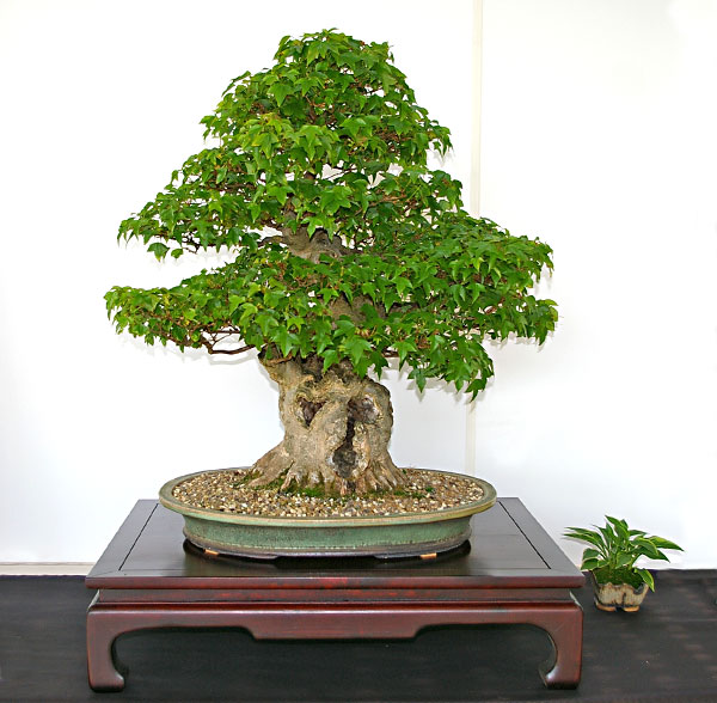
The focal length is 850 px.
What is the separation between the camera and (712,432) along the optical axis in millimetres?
3262

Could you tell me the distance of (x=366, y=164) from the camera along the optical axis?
7.41 ft

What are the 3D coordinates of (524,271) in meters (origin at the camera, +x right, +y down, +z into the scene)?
(0.41, -0.20, 2.12)

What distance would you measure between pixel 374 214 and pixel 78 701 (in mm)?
1417

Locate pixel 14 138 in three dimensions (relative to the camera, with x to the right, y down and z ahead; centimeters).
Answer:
(-127, -79, 315)

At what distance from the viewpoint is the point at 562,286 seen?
3.25 m

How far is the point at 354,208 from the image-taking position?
230 cm

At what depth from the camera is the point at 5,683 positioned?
212 cm

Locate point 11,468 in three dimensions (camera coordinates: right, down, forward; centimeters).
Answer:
(-132, 44, 324)

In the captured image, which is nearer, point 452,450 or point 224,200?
point 224,200

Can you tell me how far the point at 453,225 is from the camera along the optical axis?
2.29m

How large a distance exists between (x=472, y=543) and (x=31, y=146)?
7.09 ft

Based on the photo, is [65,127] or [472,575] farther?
[65,127]

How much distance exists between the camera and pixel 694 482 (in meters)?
3.29

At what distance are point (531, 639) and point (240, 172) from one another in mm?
1549

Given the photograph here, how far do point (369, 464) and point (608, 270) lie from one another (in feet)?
4.58

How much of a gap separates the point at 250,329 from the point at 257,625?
0.70 metres

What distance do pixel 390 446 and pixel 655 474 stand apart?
103cm

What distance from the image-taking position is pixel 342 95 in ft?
7.20

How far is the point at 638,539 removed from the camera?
2.82 meters
